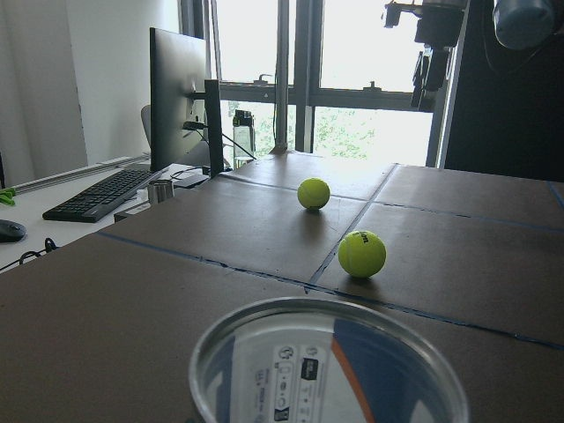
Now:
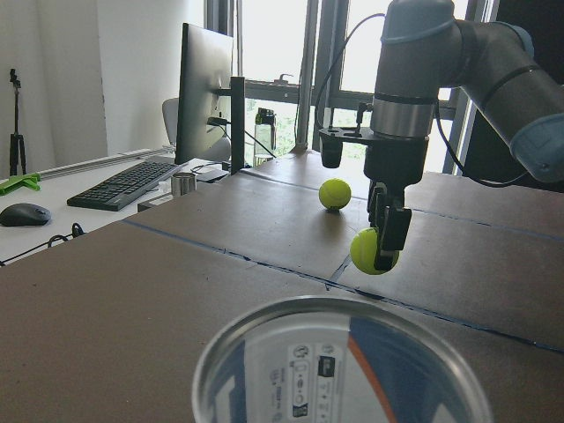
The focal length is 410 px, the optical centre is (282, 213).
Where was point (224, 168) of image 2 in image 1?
[204, 173]
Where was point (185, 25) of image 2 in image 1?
[152, 29]
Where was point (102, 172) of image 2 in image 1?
[79, 183]
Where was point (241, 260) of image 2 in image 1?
[219, 267]
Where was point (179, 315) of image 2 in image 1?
[153, 329]
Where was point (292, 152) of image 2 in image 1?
[272, 152]
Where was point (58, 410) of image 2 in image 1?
out of view
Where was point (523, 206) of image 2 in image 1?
[502, 196]
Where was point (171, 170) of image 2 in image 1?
[150, 177]
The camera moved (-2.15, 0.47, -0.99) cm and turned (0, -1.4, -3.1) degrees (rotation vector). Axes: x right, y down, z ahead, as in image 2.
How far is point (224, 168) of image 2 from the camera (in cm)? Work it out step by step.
Same point in image 1: (204, 173)
Lens distortion: small
Corrected for the turn = (204, 173) rotated by (0, 1.4, 3.1) degrees = (217, 169)
Parallax in x = 217 − 224 = -7 px, too small to triangulate
Estimated depth ≈ 143.6 cm
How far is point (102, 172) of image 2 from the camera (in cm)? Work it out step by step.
Same point in image 1: (79, 183)
Lens distortion: small
Corrected for the turn = (79, 183) rotated by (0, 1.4, 3.1) degrees = (93, 173)
Parallax in x = 93 − 102 = -9 px, too small to triangulate
Estimated depth ≈ 134.8 cm
